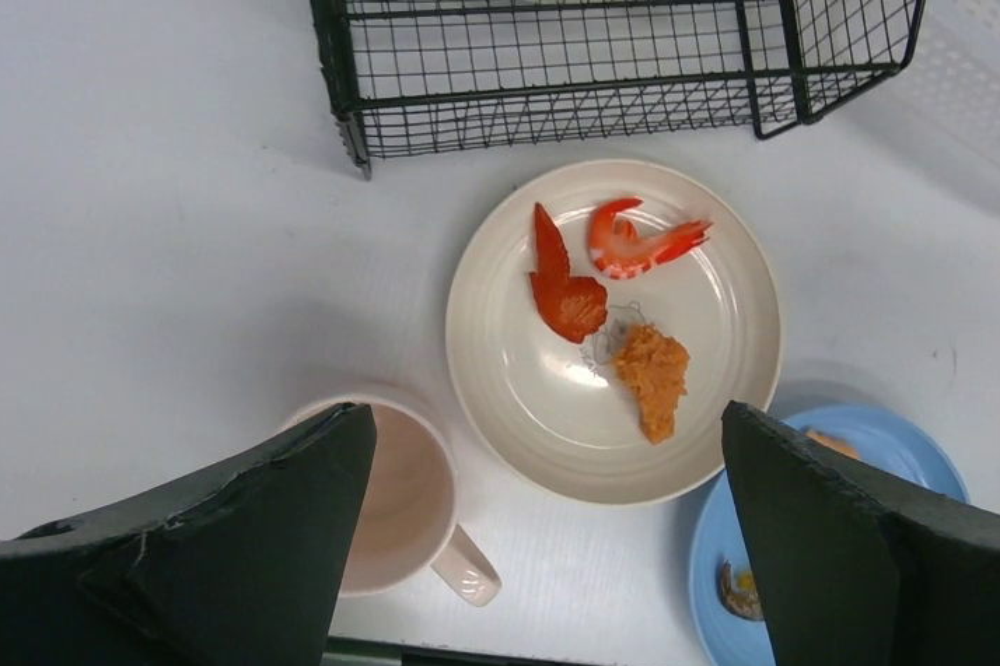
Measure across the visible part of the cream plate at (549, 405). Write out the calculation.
Physical size ≈ 19.7 cm
Edge pixels: (513, 468), (711, 194)
Size in pixels = √((711 − 513)² + (468 − 194)²) = 338 px
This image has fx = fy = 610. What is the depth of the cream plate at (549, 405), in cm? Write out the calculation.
Distance from the camera = focal length × physical size / size in pixels = 610 × 19.7 / 338 = 35.6 cm
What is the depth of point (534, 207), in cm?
34.9
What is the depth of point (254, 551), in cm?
9.0
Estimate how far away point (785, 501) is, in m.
0.11
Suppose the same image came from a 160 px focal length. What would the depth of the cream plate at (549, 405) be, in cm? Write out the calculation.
Distance from the camera = focal length × physical size / size in pixels = 160 × 19.7 / 338 = 9.3 cm
